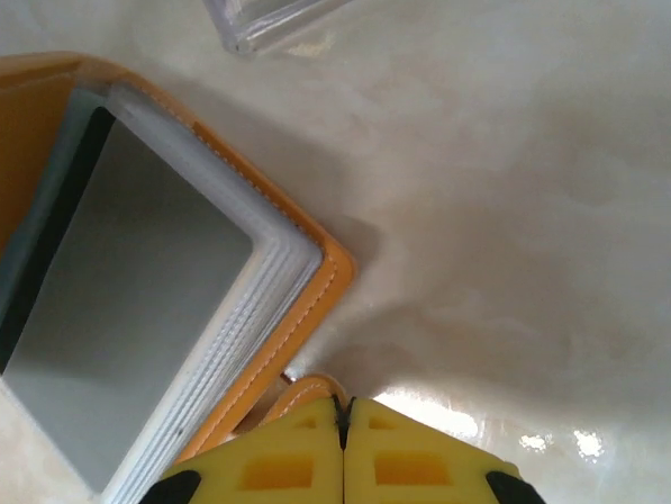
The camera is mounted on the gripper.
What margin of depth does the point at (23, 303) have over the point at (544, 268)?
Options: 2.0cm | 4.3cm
2.0cm

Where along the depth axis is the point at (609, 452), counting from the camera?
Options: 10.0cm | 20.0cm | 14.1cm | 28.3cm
10.0cm

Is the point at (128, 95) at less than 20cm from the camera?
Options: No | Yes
Yes

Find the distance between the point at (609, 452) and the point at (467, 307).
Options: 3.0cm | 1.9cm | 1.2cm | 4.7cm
4.7cm

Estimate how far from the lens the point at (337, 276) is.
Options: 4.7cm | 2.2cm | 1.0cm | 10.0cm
10.0cm

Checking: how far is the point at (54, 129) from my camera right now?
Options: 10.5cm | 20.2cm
10.5cm

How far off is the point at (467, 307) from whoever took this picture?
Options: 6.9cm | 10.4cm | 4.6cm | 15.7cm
10.4cm

